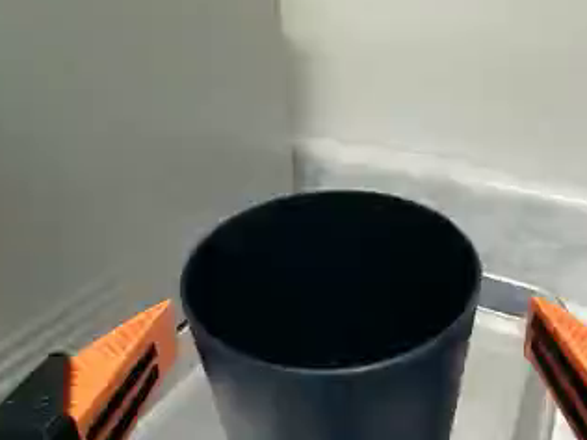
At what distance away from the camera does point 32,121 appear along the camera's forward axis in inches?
8.19

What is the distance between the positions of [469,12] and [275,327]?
272 mm

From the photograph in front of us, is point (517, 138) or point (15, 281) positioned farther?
point (517, 138)

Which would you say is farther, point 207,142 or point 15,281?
point 207,142

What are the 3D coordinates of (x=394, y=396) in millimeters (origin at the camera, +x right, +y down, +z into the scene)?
(23, 40, 100)

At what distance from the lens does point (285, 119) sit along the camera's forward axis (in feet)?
1.196

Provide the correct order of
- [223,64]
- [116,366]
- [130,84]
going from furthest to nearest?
[223,64] → [130,84] → [116,366]

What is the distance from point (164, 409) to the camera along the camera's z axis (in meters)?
0.298

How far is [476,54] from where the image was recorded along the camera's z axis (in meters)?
0.322

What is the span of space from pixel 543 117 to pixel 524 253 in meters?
0.108

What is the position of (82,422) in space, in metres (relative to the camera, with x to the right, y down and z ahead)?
(-0.053, 0.051, 0.121)

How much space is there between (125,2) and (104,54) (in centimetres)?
2.8

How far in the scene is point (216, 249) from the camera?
0.148 meters

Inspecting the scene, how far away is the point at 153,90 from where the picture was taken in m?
0.255

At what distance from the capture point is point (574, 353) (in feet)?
0.422

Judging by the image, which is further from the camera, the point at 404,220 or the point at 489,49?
the point at 489,49

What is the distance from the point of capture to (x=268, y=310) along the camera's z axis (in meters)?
0.176

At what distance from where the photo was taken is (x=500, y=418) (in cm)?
25.8

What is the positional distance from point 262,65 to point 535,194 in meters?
0.227

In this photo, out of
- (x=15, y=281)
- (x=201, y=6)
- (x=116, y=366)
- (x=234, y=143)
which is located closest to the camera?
(x=116, y=366)

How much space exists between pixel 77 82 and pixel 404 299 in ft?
0.586

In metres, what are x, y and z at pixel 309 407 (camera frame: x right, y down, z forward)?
(0.004, 0.042, 0.101)

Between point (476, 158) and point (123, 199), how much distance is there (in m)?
0.268
